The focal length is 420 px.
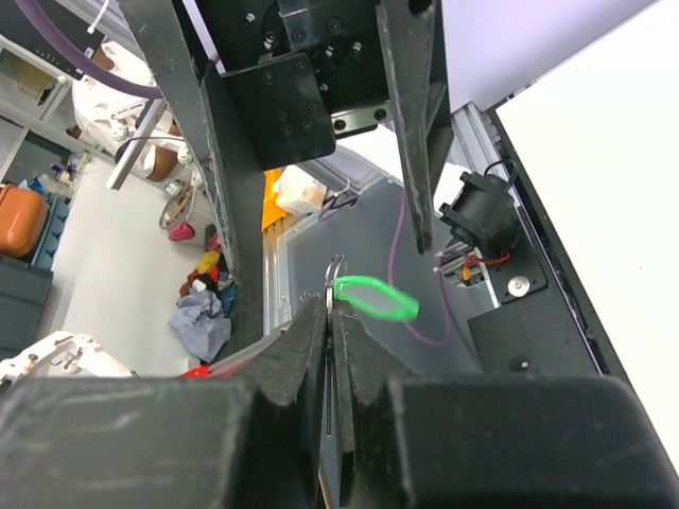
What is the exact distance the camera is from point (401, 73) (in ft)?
0.455

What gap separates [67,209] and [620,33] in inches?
98.78

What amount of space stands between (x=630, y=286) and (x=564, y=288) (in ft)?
0.241

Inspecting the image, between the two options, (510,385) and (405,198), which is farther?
(405,198)

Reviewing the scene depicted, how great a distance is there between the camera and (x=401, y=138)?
13.9 centimetres

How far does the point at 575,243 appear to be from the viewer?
0.553 metres

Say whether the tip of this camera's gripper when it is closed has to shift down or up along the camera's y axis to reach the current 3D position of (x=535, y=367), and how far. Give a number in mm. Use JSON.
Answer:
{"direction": "down", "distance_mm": 127}

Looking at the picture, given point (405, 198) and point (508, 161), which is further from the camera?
point (405, 198)

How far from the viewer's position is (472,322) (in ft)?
1.998

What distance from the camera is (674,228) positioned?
48.3cm

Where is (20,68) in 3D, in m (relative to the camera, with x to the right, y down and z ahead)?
(-1.728, -1.008, 2.255)

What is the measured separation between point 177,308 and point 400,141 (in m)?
2.509

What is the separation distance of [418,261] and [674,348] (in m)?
0.365

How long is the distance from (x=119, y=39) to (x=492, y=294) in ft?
2.093

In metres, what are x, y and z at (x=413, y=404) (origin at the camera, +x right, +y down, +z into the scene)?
(0.006, 0.013, 0.035)

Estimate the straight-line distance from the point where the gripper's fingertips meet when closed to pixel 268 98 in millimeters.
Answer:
95

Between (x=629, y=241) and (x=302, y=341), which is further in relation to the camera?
(x=629, y=241)

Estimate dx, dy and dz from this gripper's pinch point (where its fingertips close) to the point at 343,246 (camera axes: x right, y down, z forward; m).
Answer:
(0.015, -0.032, 0.713)

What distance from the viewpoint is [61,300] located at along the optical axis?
1.985 m

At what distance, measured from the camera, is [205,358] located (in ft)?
7.663

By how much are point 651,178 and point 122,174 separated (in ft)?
2.874

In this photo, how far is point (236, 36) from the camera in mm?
173

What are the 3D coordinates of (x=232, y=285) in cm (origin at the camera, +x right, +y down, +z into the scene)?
(-63.1, 19.8, 252.5)

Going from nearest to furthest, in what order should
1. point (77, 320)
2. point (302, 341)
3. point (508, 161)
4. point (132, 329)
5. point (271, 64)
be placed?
point (302, 341)
point (271, 64)
point (508, 161)
point (77, 320)
point (132, 329)

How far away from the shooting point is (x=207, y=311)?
2352 millimetres

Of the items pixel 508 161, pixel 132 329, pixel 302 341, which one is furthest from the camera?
pixel 132 329

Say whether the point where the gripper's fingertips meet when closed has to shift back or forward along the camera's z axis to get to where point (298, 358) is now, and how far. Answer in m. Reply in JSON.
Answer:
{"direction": "back", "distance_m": 0.061}
